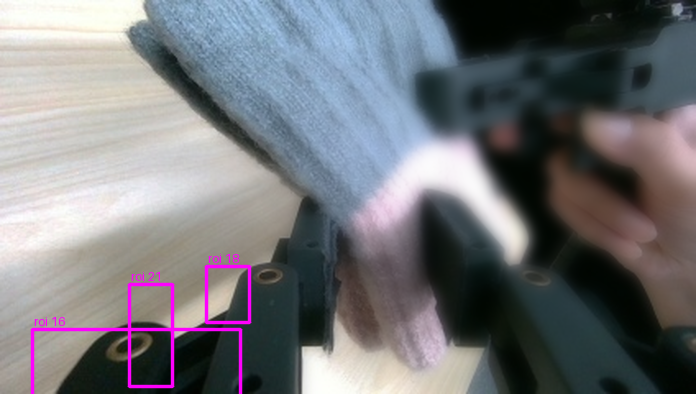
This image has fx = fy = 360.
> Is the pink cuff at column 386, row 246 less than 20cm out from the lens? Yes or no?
Yes.
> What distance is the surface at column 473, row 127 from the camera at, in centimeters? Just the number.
13.0
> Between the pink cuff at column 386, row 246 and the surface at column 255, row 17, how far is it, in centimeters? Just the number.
6.6
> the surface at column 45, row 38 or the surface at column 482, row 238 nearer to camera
surface at column 482, row 238
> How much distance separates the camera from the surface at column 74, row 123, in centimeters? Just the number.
19.6
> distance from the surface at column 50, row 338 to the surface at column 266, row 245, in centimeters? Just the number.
11.6
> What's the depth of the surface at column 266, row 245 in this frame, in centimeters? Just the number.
23.7
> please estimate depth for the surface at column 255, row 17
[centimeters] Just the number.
8.7
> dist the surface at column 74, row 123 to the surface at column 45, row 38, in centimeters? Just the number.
5.9
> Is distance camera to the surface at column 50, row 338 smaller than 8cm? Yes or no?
No.
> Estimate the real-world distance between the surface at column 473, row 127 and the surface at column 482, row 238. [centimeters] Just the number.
6.8
